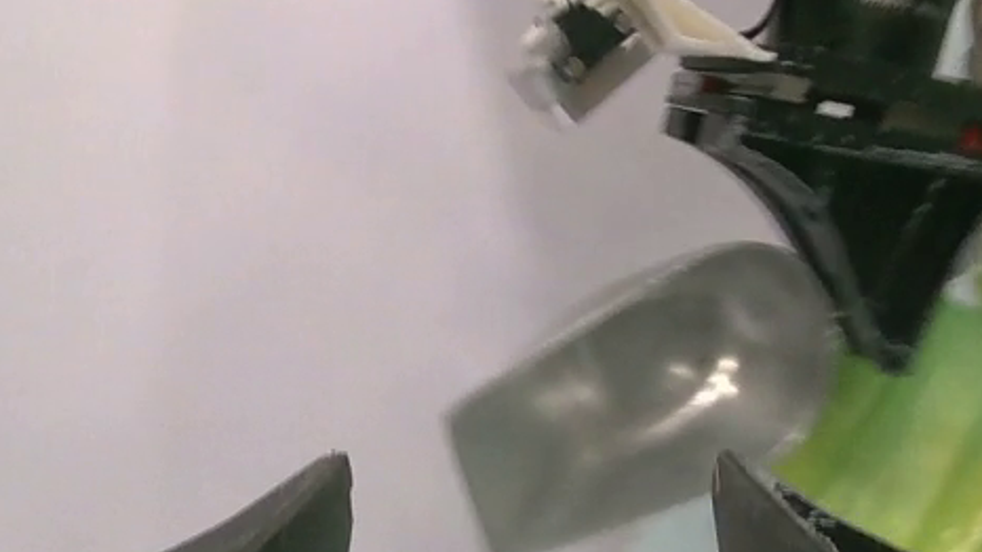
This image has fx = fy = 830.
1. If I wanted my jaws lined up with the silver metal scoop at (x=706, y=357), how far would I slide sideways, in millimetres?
49 mm to the right.
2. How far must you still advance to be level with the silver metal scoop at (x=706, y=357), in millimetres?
64 mm.
